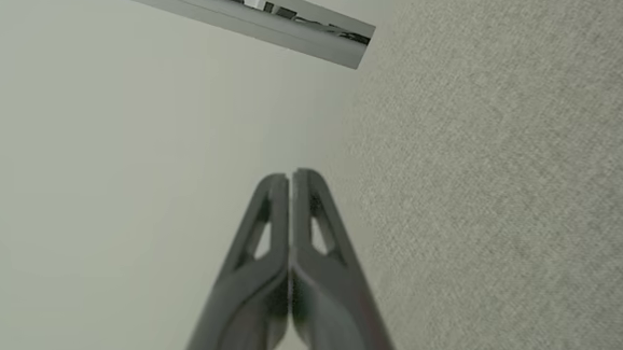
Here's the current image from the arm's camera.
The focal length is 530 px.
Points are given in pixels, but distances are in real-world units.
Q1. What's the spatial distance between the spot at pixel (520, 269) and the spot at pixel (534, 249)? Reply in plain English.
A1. Approximately 0.009 m.

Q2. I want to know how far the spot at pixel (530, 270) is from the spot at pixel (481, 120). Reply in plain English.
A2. Somewhere around 0.074 m.

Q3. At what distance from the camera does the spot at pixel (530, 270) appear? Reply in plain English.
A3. It's roughly 0.199 m from the lens.

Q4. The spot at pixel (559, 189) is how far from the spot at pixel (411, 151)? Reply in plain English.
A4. Close to 0.114 m.

